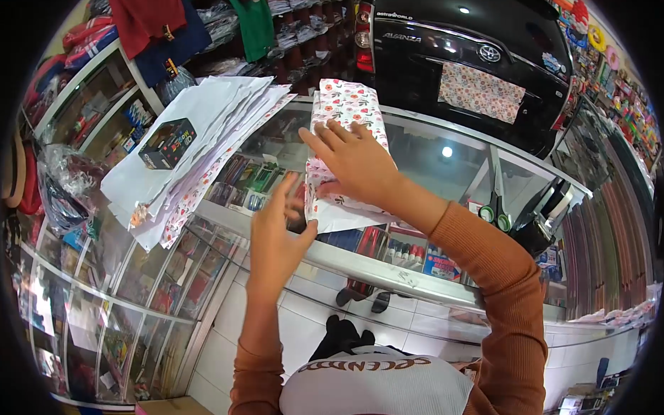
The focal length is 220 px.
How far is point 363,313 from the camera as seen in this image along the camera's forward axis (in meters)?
1.170

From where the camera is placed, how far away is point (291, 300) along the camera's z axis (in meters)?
1.263

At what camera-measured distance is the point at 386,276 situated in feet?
0.875

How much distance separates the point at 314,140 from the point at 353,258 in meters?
0.162

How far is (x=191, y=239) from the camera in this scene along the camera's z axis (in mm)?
1137

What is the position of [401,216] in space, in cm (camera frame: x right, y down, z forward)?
(8.2, 1.0, 24.8)

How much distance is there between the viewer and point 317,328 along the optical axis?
3.839 ft

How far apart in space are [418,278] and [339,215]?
142 millimetres

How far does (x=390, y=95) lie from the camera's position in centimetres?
182.4

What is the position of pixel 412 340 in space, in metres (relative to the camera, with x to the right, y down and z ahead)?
(0.475, 0.784, 1.059)

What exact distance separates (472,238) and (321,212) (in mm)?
212

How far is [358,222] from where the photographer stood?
298 mm

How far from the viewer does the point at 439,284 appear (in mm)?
249

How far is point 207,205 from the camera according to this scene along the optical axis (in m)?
0.358

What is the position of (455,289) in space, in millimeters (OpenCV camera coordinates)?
(164, 107, 241)
